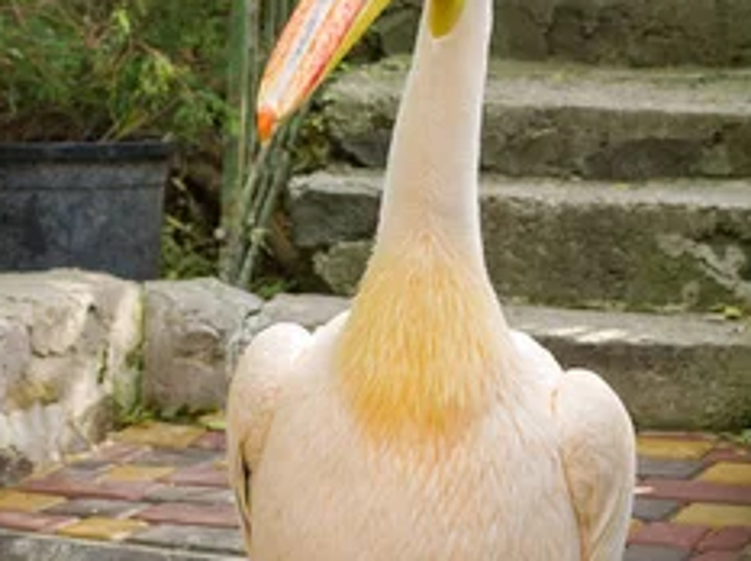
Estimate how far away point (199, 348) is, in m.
4.434
